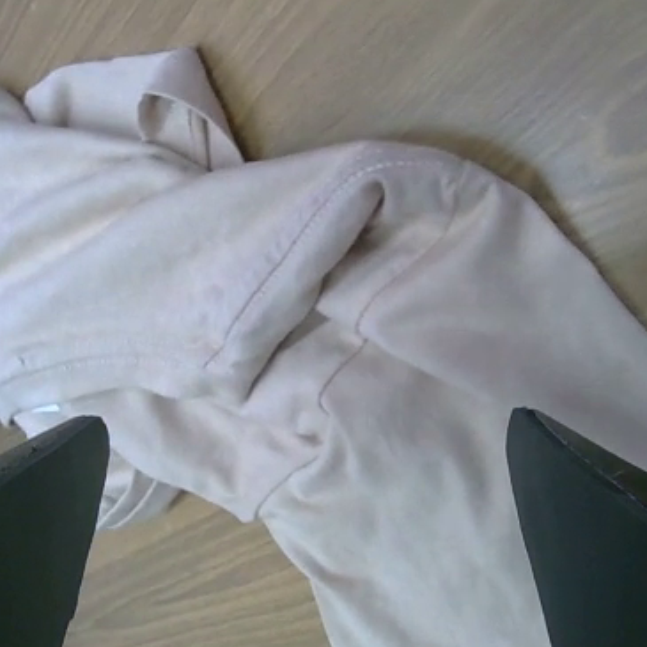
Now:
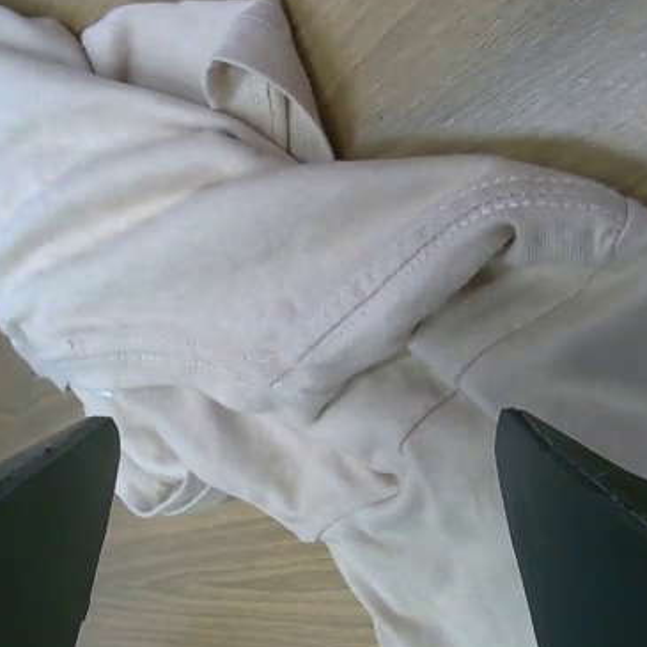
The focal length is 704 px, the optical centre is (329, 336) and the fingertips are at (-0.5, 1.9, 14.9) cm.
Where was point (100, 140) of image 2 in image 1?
[44, 179]
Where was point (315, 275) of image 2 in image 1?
[235, 258]
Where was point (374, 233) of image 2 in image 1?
[280, 212]
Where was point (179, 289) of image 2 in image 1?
[121, 294]
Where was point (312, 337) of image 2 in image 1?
[237, 308]
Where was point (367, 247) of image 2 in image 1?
[275, 224]
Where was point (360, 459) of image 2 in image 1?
[287, 426]
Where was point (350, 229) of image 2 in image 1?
[260, 214]
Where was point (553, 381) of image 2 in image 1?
[432, 314]
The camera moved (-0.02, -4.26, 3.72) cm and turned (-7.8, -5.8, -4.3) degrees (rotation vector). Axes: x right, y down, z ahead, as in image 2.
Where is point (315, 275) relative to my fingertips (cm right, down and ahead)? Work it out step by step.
Same point in image 1: (235, 258)
Lens distortion: small
With the camera's turn undone = (235, 258) rotated by (7.8, 5.8, 4.3) degrees = (315, 156)
Parallax in y = 156 - 275 = -119 px
Pixels from centre = 156 - 336 = -180 px
Depth = (focal length * move down - pixels from centre * move ahead) / parallax = (704 * (-4.26) - (-180) * 3.72) / (-119) = (-2999.04 - (-669.6)) / (-119) = -2329.44 / (-119) = 19.6 cm
Right of the camera = (x - centre x) * depth / focal length = (315 - 329) * 19.6 / 704 = -0.4 cm
Down from the camera = (y - centre y) * depth / focal length = (275 - 336) * 19.6 / 704 = -1.7 cm
Offset = (right, down, depth) - fingertips = (-0.4, -1.7, 19.6) - (-0.5, 1.9, 14.9) = (0.1, -3.6, 4.7) cm
Between the fingers? no
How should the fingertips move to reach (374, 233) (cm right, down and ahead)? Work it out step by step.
Same point in image 1: (280, 212)
Lens distortion: small
With the camera's turn undone = (280, 212) rotated by (7.8, 5.8, 4.3) degrees = (364, 110)
Parallax in y = 110 - 233 = -123 px
Pixels from centre = 110 - 336 = -226 px
Depth = (focal length * move down - pixels from centre * move ahead) / parallax = (704 * (-4.26) - (-226) * 3.72) / (-123) = (-2999.04 - (-840.72)) / (-123) = -2158.32 / (-123) = 17.5 cm
Right of the camera = (x - centre x) * depth / focal length = (374 - 329) * 17.5 / 704 = 1.1 cm
Down from the camera = (y - centre y) * depth / focal length = (233 - 336) * 17.5 / 704 = -2.6 cm
Offset = (right, down, depth) - fingertips = (1.1, -2.6, 17.5) - (-0.5, 1.9, 14.9) = (1.6, -4.5, 2.6) cm
Between the fingers? no
